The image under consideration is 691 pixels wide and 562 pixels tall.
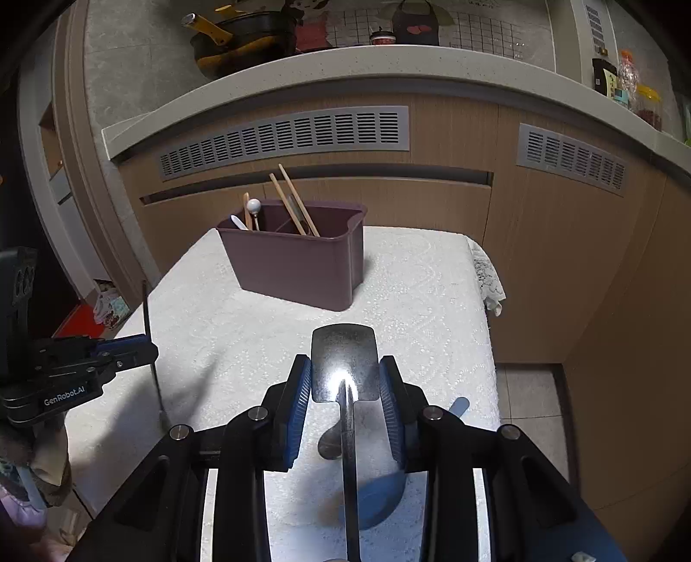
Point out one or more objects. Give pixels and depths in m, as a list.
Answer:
- metal utensil (343,362): 0.129 m

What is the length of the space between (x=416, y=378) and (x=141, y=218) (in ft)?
2.800

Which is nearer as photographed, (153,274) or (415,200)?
(415,200)

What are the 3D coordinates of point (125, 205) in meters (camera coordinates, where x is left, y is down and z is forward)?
(0.663, -0.269, 0.574)

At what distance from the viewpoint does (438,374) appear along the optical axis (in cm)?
25.0

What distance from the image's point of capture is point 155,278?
29.15 inches

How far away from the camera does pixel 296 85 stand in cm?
34.3

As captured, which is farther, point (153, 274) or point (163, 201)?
point (153, 274)

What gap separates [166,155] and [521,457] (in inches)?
29.14

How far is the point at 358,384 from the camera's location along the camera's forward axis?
123mm

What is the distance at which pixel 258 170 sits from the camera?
0.472 meters

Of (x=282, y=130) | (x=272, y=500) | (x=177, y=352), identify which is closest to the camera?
(x=272, y=500)

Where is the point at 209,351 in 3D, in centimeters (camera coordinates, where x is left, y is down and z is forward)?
(16.6, 7.2, 29.5)

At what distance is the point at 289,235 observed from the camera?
0.905 ft

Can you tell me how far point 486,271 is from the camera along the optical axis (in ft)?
1.499

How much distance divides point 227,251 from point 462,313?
1.045 feet

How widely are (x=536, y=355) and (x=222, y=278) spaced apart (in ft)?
2.760

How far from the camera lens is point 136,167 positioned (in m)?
0.504
